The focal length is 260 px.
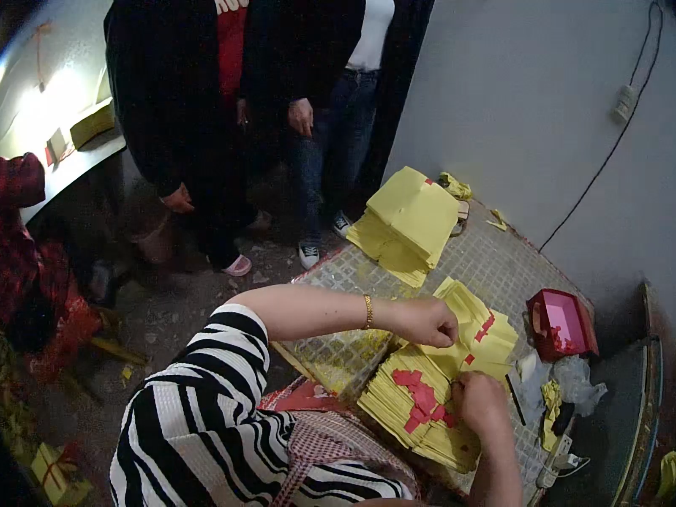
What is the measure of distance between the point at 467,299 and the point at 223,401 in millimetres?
441

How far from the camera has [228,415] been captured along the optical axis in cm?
17.2

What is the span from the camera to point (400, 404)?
0.306m

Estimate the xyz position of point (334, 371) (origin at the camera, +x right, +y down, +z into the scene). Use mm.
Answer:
(-8, 216, 442)

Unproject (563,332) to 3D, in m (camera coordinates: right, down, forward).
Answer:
(0.650, 0.234, 0.519)

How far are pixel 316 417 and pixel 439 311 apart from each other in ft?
0.840

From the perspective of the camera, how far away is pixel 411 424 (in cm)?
29.0

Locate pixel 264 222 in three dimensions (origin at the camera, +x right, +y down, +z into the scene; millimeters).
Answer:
(-365, -152, 1256)

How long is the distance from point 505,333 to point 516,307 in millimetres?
215

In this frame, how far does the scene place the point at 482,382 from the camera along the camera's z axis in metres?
0.274

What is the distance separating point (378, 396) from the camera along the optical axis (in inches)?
12.35

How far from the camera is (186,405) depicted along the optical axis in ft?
0.482

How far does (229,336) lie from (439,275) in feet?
1.703

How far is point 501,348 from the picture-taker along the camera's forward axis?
1.266 feet

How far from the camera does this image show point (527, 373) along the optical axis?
1.436 feet

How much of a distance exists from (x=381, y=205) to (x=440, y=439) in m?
0.465

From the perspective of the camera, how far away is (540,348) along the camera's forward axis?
48.2 centimetres
